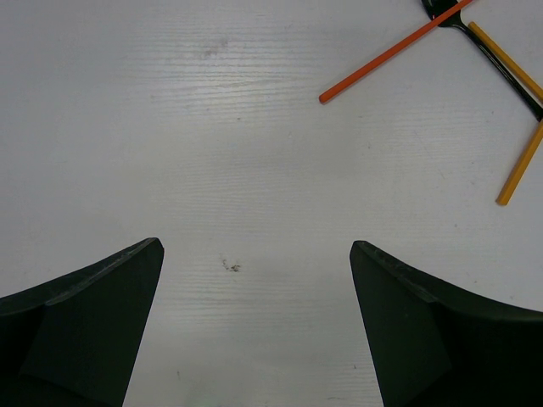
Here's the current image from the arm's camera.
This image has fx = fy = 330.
How far should the hand move laterally to line up with the black fork handle at [534, 106] in centimeters? Return JSON. Positive means left.
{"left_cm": -22.3}
Which way, and how far, should the hand shift sideways to be centered on the orange stick at [351, 80] in centimeters? Return JSON. Count left as positive.
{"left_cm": -7.3}
Am I to the right of the yellow stick at [512, 65], meaning I should slide left? Return JSON.
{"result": false}
